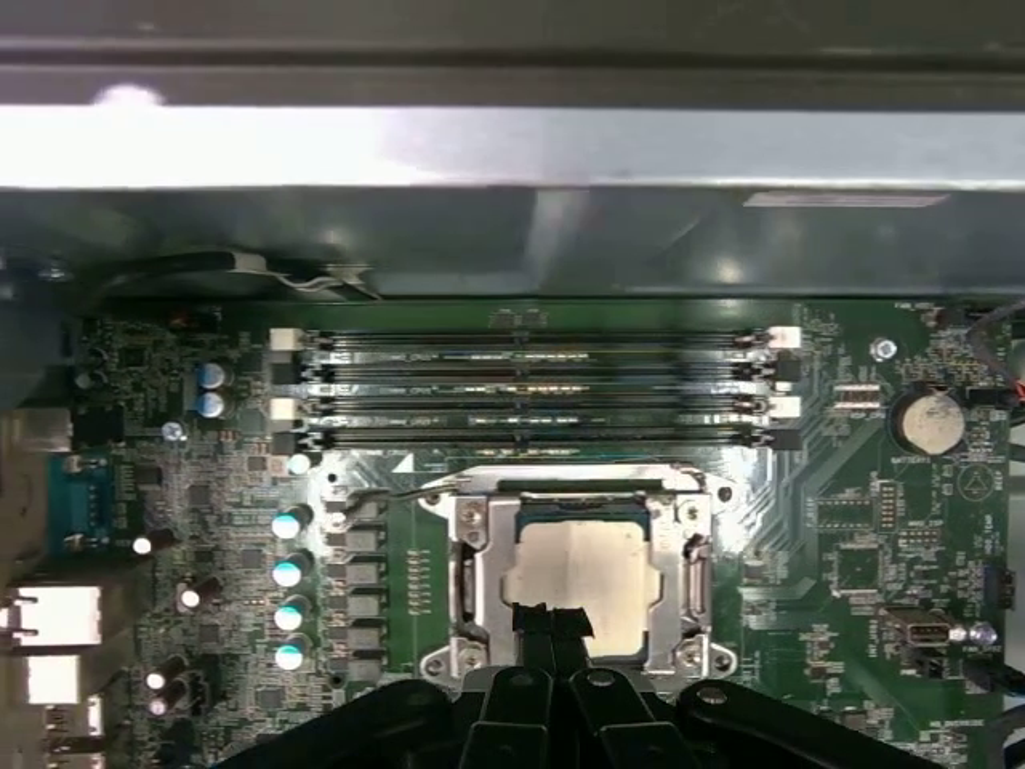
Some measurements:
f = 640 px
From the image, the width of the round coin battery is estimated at 1 inch.
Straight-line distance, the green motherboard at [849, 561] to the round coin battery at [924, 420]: 2 inches.
